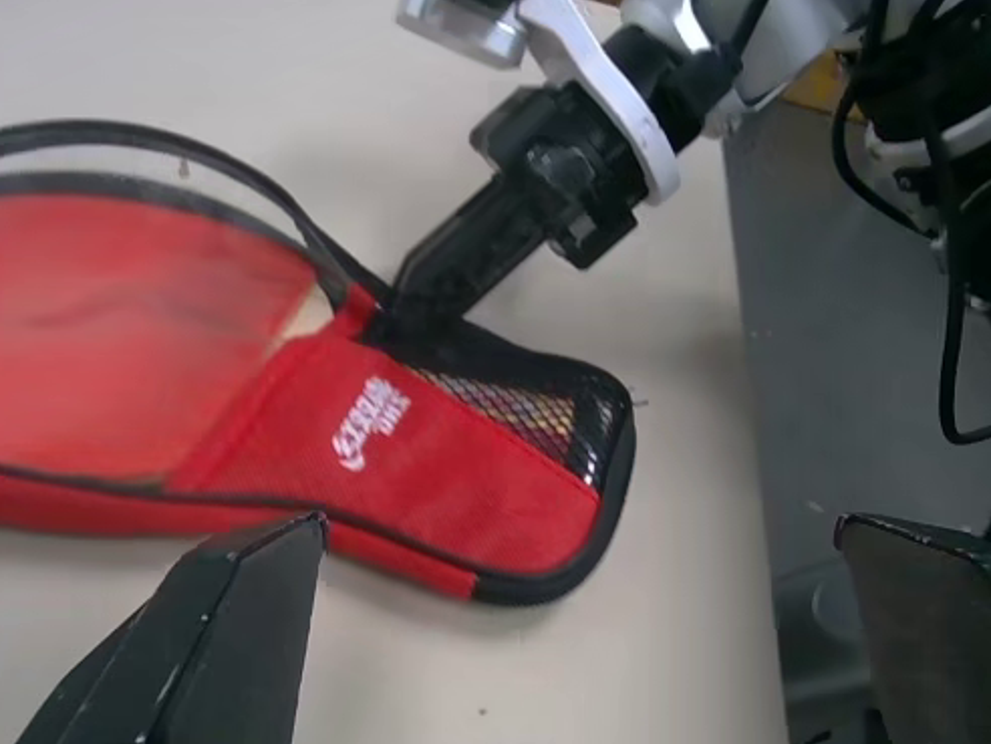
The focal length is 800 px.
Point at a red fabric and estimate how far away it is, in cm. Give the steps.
Position in the image: (450, 478)
Edge pixels: (234, 405), (597, 498)
Size in pixels = sqrt((597 - 234)**2 + (498 - 405)**2) = 375 px
Actual size ~ 11.4 cm
Depth = focal length * actual size / size in pixels = 800 * 11.4 / 375 = 24.3 cm
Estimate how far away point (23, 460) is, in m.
0.21
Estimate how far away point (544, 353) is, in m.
0.29
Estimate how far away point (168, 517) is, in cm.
21.5
